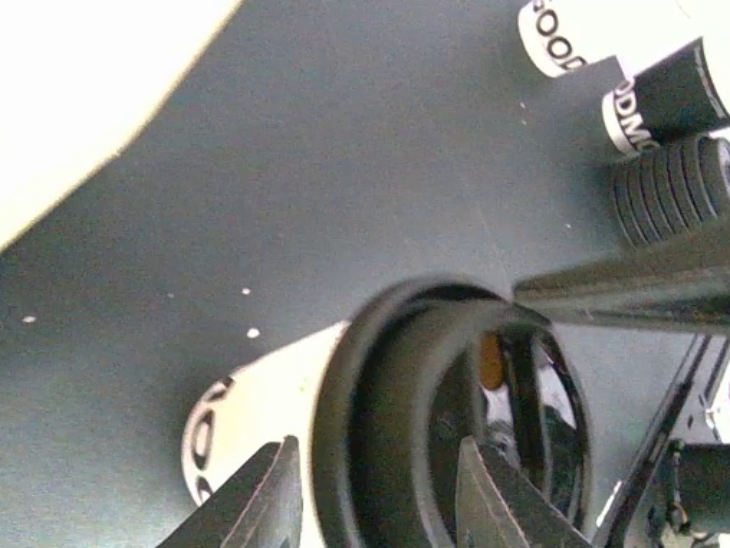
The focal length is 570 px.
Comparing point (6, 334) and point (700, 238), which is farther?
point (6, 334)

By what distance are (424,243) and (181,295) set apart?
141 mm

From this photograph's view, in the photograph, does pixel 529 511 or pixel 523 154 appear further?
pixel 523 154

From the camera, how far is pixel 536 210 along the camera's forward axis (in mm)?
391

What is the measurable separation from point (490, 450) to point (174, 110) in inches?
7.79

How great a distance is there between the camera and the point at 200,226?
22.6 cm

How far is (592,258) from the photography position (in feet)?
1.402

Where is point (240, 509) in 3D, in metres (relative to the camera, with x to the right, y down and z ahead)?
(-0.015, 0.029, 0.069)

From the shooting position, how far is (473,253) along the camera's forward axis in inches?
13.17

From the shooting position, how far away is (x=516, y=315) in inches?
5.15

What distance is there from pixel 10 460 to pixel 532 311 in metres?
0.158

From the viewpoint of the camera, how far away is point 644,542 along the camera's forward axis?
1.199 feet

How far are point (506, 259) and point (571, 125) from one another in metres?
0.171

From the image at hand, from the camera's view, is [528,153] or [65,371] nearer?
[65,371]

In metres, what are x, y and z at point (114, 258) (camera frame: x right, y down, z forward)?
(-0.089, -0.006, 0.202)

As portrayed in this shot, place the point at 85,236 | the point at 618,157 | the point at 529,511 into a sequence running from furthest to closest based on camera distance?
the point at 618,157 → the point at 85,236 → the point at 529,511

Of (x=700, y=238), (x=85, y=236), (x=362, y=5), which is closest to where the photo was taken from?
(x=700, y=238)

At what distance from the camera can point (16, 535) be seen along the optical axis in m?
0.166

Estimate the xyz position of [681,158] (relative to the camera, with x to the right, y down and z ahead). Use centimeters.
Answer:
(24.5, -8.9, 42.7)

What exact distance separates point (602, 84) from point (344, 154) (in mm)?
347

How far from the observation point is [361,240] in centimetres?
28.0

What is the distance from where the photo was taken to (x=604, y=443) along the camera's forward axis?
38.1 centimetres

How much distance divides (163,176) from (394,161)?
132 mm
